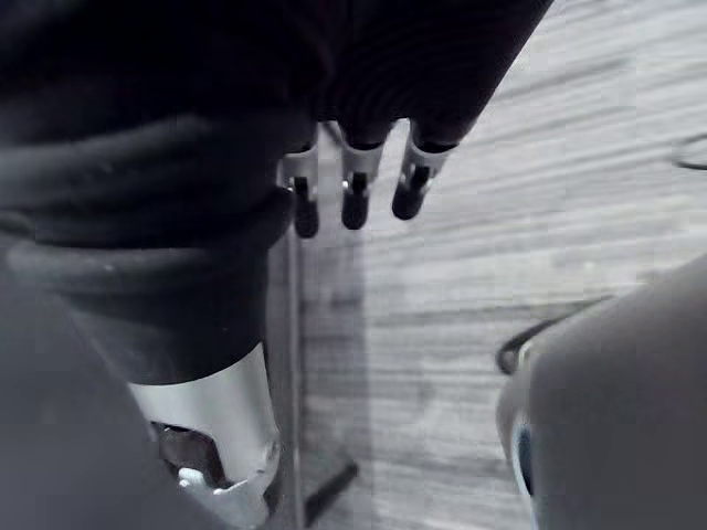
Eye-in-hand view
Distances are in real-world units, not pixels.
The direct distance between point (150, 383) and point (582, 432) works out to 159 mm.
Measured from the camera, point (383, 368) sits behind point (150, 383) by 574 mm.
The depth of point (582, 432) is 137 mm.
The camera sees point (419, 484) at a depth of 594 mm.
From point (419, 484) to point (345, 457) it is 150 mm.
